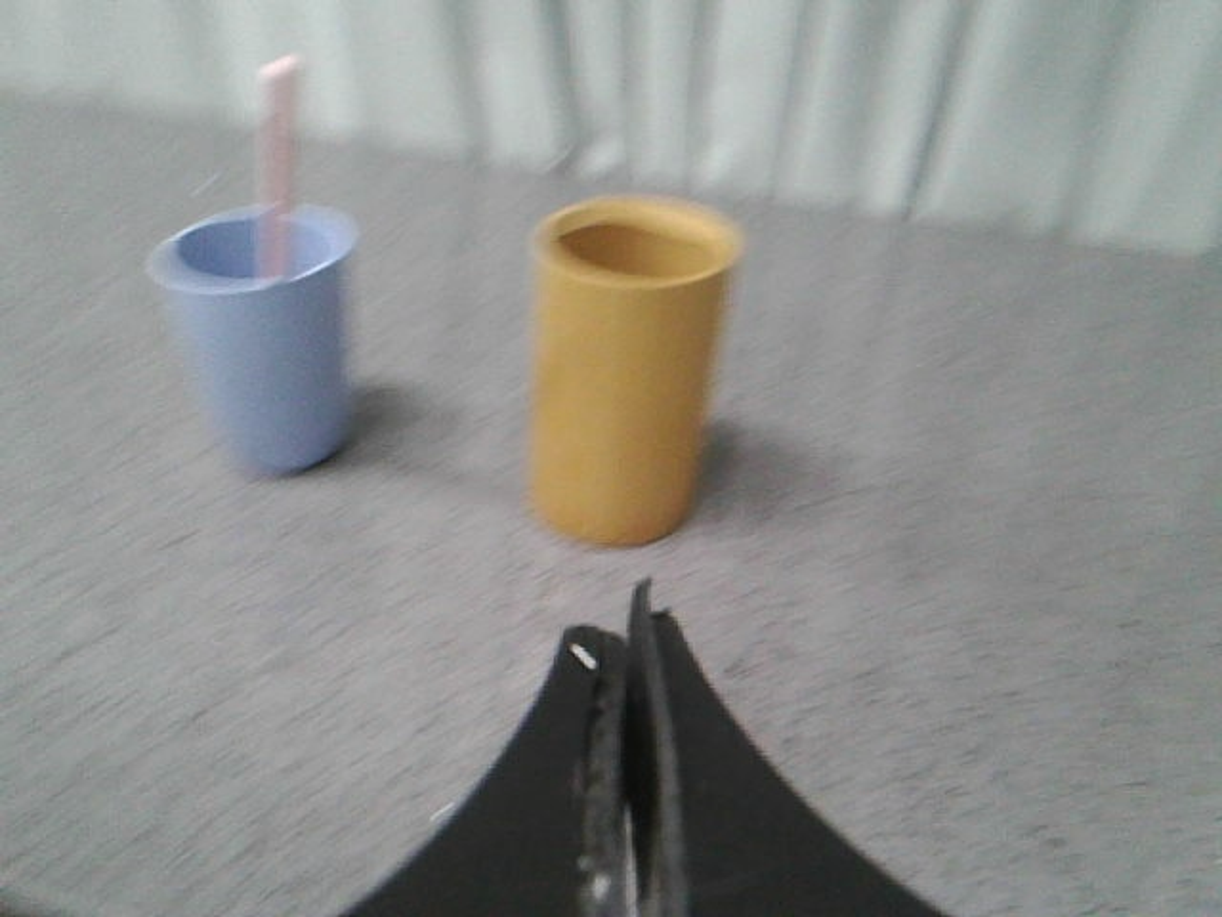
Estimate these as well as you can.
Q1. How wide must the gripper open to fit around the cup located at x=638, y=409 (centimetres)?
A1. 7.4 centimetres.

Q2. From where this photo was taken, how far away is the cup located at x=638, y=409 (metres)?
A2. 0.381 metres.

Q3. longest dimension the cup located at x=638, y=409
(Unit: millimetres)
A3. 152 millimetres.

